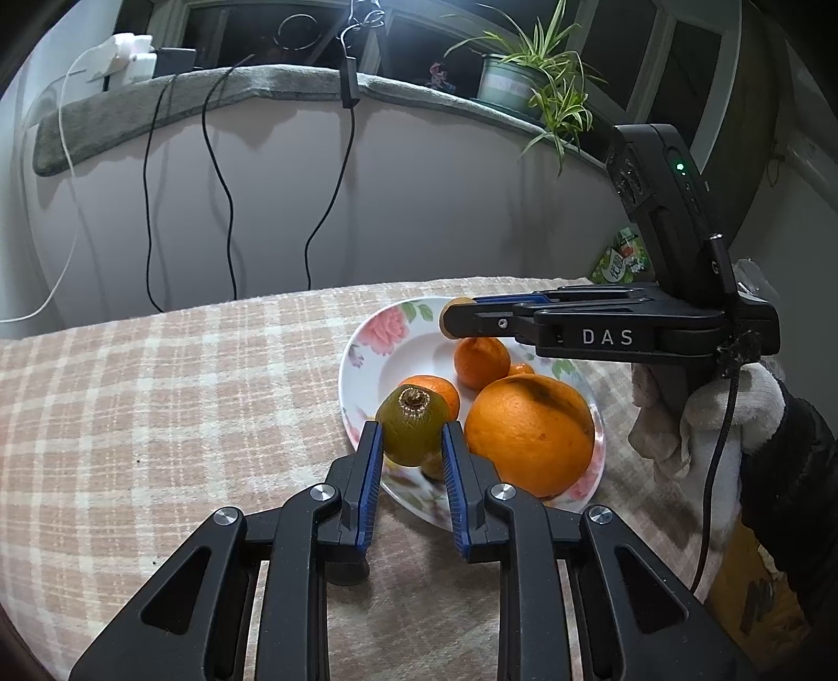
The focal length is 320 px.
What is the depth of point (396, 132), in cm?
35.2
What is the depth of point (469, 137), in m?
0.39
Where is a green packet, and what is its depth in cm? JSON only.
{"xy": [624, 263], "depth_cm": 69.2}
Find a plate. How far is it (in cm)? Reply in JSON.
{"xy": [399, 341], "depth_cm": 21.8}
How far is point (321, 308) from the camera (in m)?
0.26
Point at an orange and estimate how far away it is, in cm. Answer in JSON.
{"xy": [530, 424], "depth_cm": 14.0}
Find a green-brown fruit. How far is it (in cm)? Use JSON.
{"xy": [414, 415], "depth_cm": 11.7}
